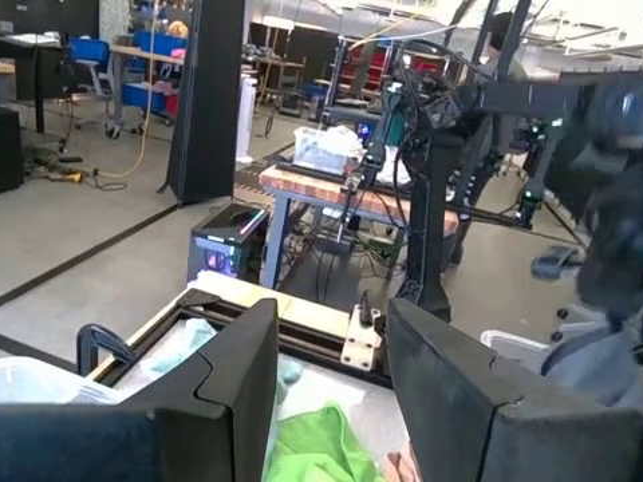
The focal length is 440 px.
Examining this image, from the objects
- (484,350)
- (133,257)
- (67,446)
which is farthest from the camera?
(133,257)

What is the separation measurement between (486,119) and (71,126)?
17.187 feet

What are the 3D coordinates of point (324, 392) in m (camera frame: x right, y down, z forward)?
(0.004, 0.227, 0.646)

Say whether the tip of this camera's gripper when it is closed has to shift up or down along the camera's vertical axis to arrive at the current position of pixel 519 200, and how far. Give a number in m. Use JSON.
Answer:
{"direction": "up", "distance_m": 0.178}

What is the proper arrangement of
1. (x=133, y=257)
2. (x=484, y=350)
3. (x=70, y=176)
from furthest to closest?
(x=70, y=176)
(x=133, y=257)
(x=484, y=350)

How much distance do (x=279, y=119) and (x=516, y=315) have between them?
11.450ft

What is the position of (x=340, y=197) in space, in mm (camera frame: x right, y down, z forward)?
(72, -168, 1692)

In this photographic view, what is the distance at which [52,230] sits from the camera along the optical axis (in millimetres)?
2687

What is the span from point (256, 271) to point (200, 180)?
1.70 m

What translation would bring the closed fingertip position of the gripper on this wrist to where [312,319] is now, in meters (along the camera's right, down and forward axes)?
(-0.021, 0.126, 0.700)

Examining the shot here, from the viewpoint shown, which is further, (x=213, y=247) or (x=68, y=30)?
(x=68, y=30)

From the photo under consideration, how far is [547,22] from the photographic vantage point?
4305 mm

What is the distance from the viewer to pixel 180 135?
10.856ft

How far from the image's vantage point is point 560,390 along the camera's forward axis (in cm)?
6.5

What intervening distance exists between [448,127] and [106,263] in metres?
2.40

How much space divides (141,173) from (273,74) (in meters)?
2.05

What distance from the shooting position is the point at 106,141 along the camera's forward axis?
4.68 meters

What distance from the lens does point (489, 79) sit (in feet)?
1.74

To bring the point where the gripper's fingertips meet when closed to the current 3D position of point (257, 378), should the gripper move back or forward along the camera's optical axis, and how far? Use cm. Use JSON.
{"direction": "back", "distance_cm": 3.6}

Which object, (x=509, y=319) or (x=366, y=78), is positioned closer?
(x=509, y=319)

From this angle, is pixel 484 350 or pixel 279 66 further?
pixel 279 66

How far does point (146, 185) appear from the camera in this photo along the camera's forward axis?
3760mm

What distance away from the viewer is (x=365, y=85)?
319.6 centimetres

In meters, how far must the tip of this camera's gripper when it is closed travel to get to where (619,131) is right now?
0.41

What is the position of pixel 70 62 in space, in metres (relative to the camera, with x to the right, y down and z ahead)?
(-2.487, -1.769, 4.138)

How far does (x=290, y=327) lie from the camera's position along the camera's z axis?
2.510ft

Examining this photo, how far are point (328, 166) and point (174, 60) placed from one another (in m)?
3.38
